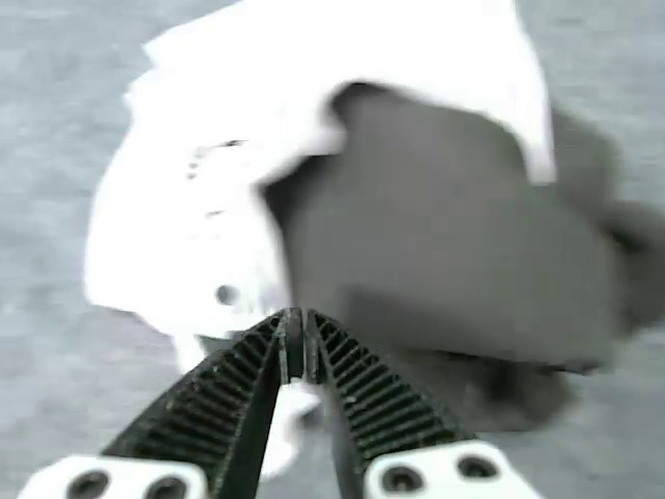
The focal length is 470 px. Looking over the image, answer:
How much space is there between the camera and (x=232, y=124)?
222 millimetres

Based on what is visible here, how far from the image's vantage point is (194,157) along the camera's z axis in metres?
0.220

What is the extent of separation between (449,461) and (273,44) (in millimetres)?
204

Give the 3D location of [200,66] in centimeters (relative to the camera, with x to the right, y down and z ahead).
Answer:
(-5.7, -8.5, 22.8)

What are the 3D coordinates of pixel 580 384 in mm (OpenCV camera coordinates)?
(110, 59, 200)

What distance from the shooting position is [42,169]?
22.7 cm

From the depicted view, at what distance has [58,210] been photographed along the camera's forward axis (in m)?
0.225

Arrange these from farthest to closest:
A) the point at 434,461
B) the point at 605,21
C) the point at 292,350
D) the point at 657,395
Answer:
the point at 605,21 > the point at 657,395 > the point at 292,350 > the point at 434,461

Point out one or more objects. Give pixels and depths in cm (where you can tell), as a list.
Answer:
- white shirt [249, 136]: 22.1 cm
- dark shirt [437, 250]

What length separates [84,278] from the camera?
8.73 inches

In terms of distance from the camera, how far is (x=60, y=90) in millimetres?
229

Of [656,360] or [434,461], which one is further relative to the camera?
[656,360]

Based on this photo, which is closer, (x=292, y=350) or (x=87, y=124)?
(x=292, y=350)

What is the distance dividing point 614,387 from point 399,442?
0.163 metres

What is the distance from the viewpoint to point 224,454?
0.080 meters

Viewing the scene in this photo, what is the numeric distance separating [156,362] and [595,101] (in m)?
0.250

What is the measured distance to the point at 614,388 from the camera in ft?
0.652

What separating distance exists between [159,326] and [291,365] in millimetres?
119
